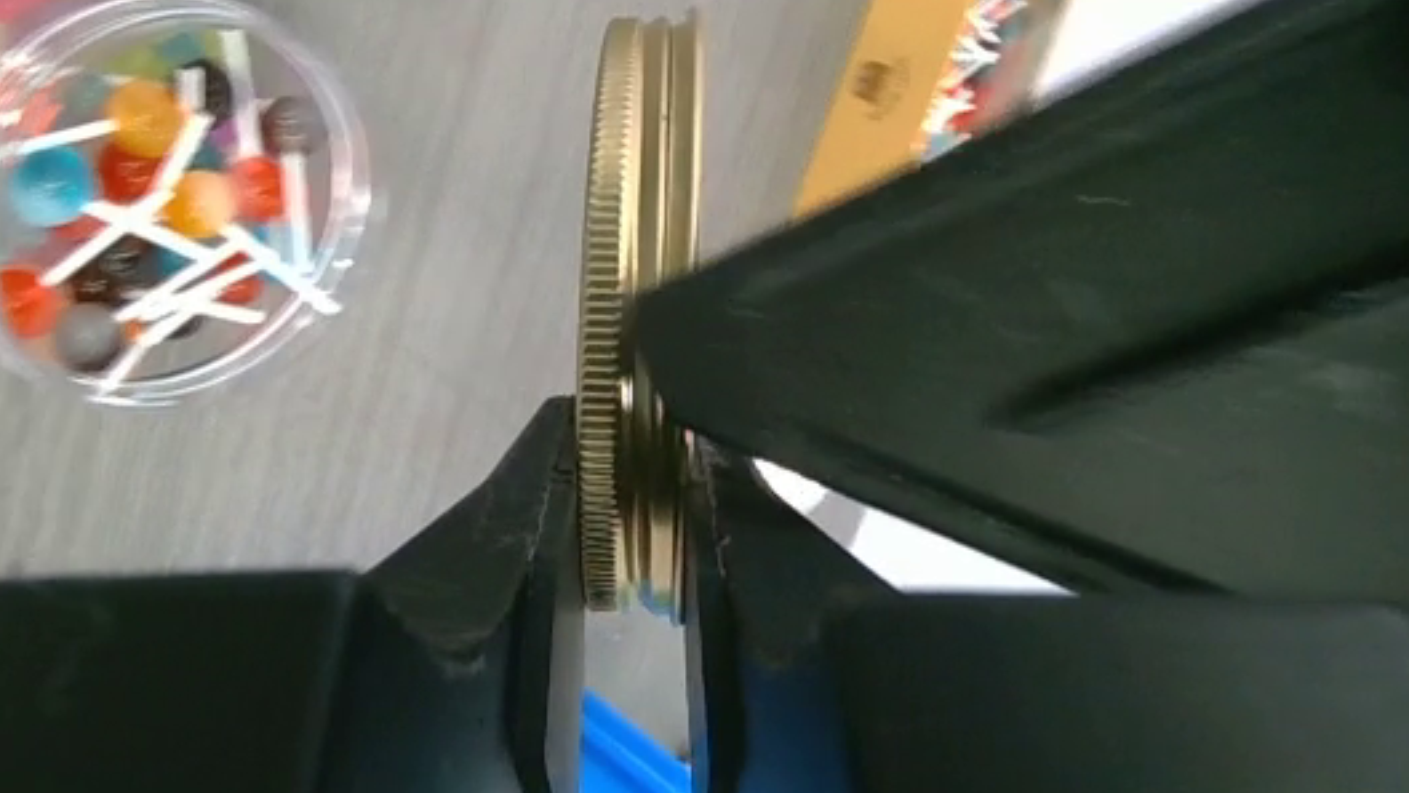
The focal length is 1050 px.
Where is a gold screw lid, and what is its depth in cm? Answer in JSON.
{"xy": [644, 153], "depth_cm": 12.1}
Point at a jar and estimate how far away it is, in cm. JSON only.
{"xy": [124, 169], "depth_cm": 20.0}
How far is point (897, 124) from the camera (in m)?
0.464
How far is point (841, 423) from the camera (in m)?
0.090
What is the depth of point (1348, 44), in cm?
7.3
